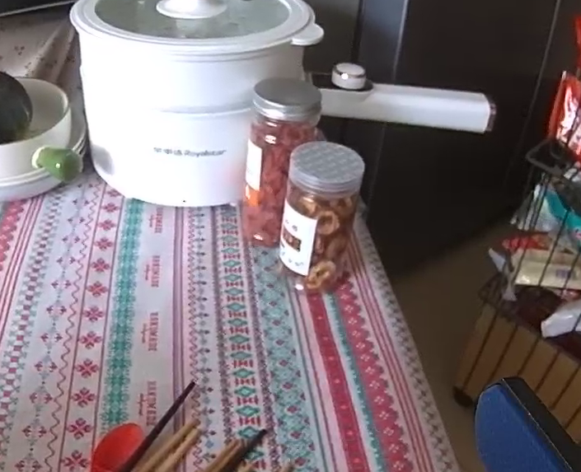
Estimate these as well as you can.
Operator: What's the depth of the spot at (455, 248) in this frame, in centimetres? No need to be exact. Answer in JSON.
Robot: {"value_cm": 112}
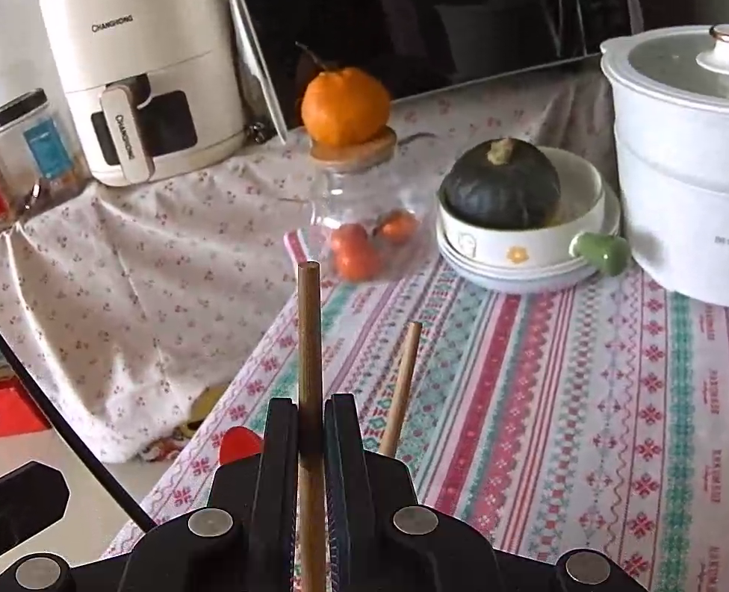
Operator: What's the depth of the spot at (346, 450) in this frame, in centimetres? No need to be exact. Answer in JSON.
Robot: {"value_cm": 10}
